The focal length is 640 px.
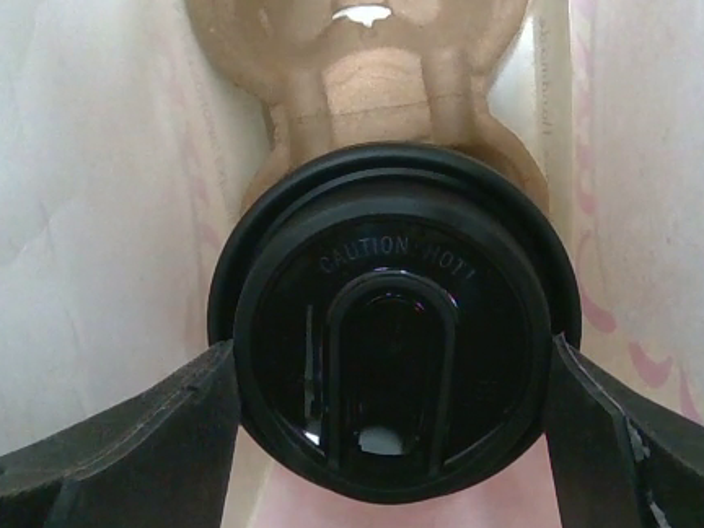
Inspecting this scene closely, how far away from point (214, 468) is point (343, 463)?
34 mm

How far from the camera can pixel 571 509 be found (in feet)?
0.39

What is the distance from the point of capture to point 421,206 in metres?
0.13

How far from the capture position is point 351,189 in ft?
0.44

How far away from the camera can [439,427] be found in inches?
5.67

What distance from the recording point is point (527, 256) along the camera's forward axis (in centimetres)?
13.7

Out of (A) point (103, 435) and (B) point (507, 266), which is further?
(B) point (507, 266)

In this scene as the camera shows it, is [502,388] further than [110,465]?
Yes

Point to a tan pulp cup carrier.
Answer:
[367, 23]

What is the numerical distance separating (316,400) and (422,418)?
24 millimetres

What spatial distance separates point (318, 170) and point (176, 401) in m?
0.06

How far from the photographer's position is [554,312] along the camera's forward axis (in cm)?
14.4

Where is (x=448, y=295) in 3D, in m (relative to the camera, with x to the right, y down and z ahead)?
(0.021, 0.007, 0.136)

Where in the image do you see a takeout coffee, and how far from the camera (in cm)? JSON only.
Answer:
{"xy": [391, 316], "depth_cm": 13.8}

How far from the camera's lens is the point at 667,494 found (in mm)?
77

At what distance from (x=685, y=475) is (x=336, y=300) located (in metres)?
0.08

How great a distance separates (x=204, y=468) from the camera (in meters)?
0.12

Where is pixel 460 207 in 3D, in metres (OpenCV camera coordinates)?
(0.023, -0.012, 0.133)
